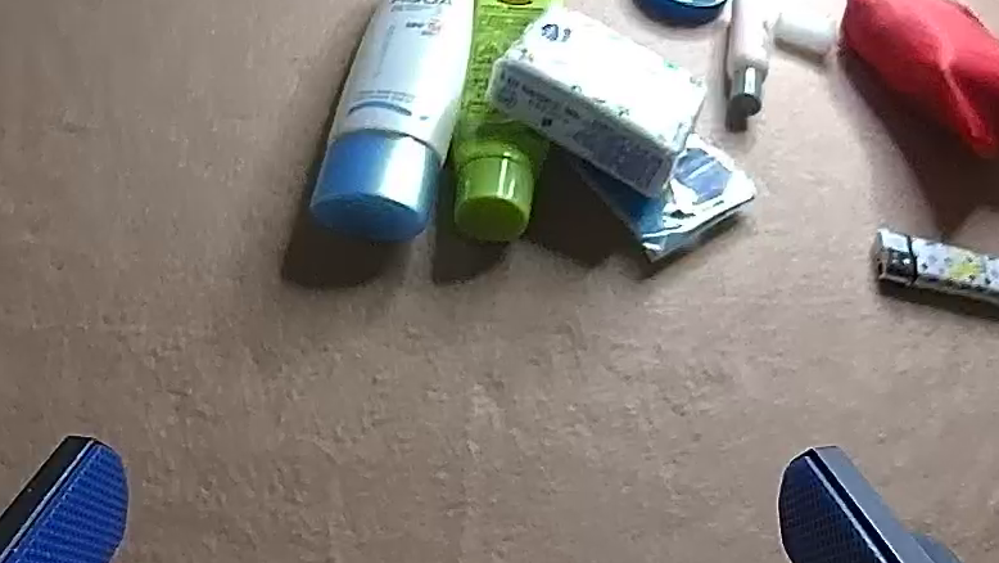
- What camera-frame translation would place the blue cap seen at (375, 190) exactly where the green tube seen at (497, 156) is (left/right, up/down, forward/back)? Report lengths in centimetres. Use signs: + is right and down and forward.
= (4.3, -1.3, 1.5)
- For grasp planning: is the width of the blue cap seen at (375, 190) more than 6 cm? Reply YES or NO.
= NO.
